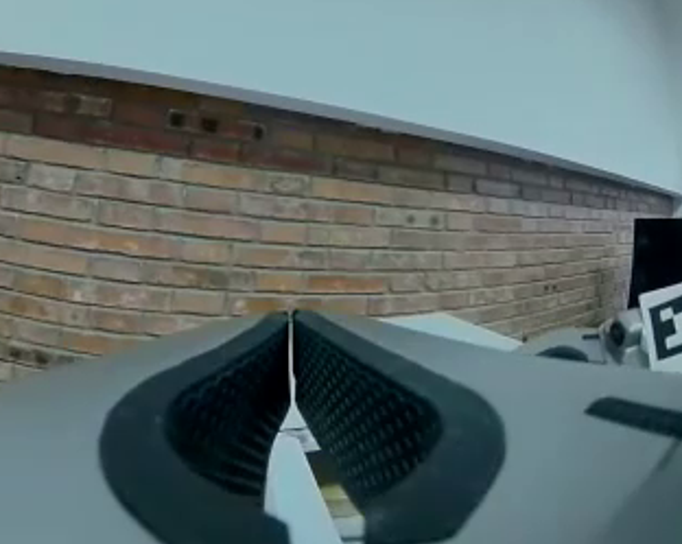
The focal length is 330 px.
- I'd like the distance from the camera to the brick wall at (127,193).
- 61.4 centimeters.
- How far are the spot at pixel (554,77) and the spot at pixel (178,64) from each other?
- 127.7 centimeters.
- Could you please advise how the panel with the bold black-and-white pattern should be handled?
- By its edges, keeping the pattern uncovered
- Measured from the camera, is the spot at pixel (396,230) farther than the spot at pixel (178,64)? True or false?
- True.
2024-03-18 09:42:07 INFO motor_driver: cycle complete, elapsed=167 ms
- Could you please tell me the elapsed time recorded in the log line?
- 167 ms
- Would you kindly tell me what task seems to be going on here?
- Unclear; the gripper is closed, apparently holding nothing
- dist the spot at pixel (320,112) to the brick wall at (127,193)?
- 47.4 centimeters.
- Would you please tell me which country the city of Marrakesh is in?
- Morocco
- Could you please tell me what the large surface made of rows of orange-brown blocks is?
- It is a brick wall.
